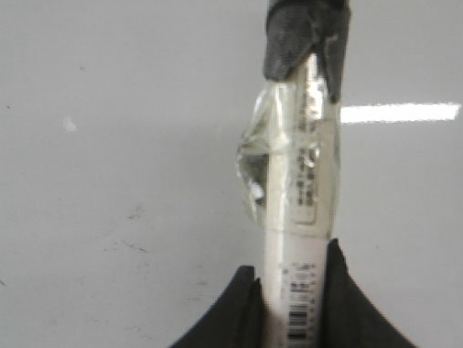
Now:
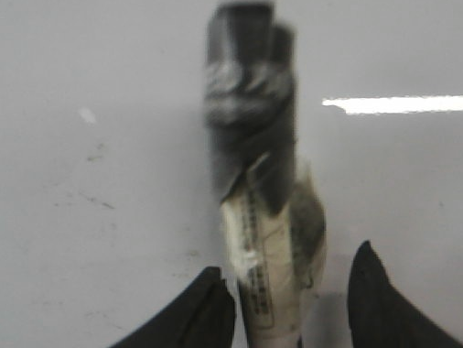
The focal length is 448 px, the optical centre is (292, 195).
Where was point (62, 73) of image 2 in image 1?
[109, 157]
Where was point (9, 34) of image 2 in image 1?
[71, 130]
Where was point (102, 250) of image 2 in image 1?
[135, 280]
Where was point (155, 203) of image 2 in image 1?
[174, 246]
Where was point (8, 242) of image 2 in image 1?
[67, 276]
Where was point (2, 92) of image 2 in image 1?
[65, 170]
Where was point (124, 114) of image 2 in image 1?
[153, 184]
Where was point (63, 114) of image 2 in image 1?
[109, 185]
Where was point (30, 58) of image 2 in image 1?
[86, 146]
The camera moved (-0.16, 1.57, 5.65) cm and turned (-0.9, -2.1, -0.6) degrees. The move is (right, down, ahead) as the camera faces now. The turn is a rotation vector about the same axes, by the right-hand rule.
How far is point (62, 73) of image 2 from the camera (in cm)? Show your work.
In image 1: (109, 157)
Lens distortion: small
Corrected for the turn = (109, 157) rotated by (0.9, 2.1, 0.6) degrees = (128, 149)
Shift in y = 149 - 73 = 76 px
Pixels from centre = 149 - 195 = -46 px
Depth = (focal length · move down - pixels from centre · move ahead) / shift = (448 · 1.57 - (-46) · 5.65) / 76 = (703.36 - (-259.9)) / 76 = 963.26 / 76 = 12.7 cm
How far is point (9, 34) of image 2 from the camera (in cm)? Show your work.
In image 1: (71, 130)
Lens distortion: small
Corrected for the turn = (71, 130) rotated by (0.9, 2.1, 0.6) degrees = (91, 122)
Shift in y = 122 - 34 = 88 px
Pixels from centre = 122 - 195 = -73 px
Depth = (focal length · move down - pixels from centre · move ahead) / shift = (448 · 1.57 - (-73) · 5.65) / 88 = (703.36 - (-412.45)) / 88 = 1115.81 / 88 = 12.7 cm
